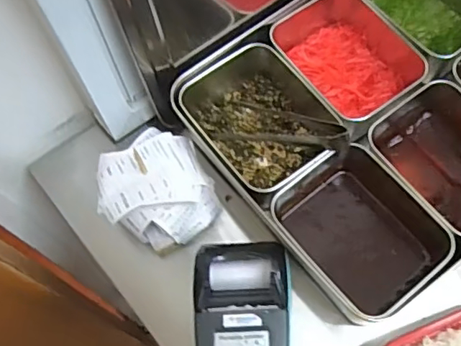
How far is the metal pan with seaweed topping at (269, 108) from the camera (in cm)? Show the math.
Endpoints: (211, 66), (305, 167)
Physical span ≈ 13.1 cm
Apparent span = √((305 − 211)² + (167 − 66)²) = 138 px
Focal length ≈ 540 px
Distance = focal length × physical span ÷ apparent span = 540 × 13.1 ÷ 138 = 51.3 cm
